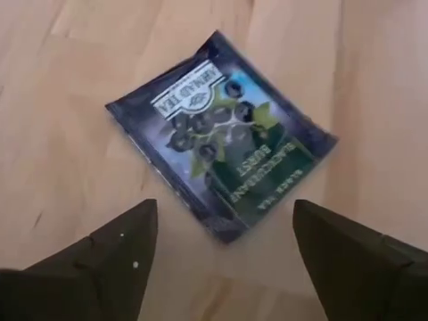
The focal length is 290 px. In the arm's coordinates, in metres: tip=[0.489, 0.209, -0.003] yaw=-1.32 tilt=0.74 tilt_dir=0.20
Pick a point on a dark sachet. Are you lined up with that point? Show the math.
Dark sachet: at (218, 169)
Where the gripper would land if lowered vertically: (228, 213)
Gap right in the picture ≈ -0.004 m
Gap up in the picture ≈ 0.017 m
Picture right, in the arm's axes = (cos(yaw), sin(yaw)) = (cos(-1.32), sin(-1.32)) = (0.248, -0.969)
Picture up, in the arm's axes = (-sin(yaw), cos(yaw)) = (0.969, 0.248)
Move = gap right × picture right + gap up × picture up = -0.004 × (0.248, -0.969) + 0.017 × (0.969, 0.248) = (0.015, 0.008) m
Target = tip + move = (0.489, 0.209) + (0.015, 0.008) = (0.504, 0.217) m
Length of the move = √(0.015² + 0.008²) = 0.017 m
Lined up (within 0.02 m)? 0.017 < 0.02, so yes
